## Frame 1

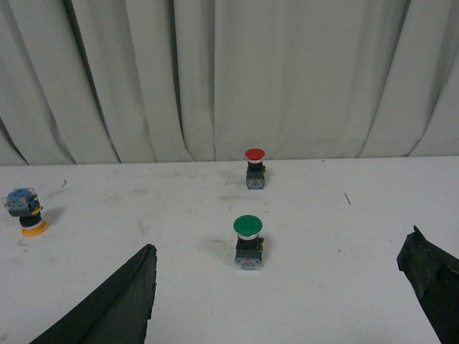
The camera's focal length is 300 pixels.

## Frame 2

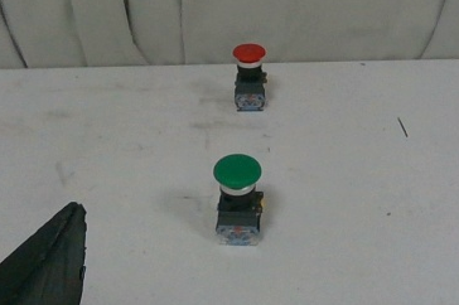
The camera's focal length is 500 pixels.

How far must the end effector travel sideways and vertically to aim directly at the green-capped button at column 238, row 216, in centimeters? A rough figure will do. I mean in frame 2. left: 0; down: 22
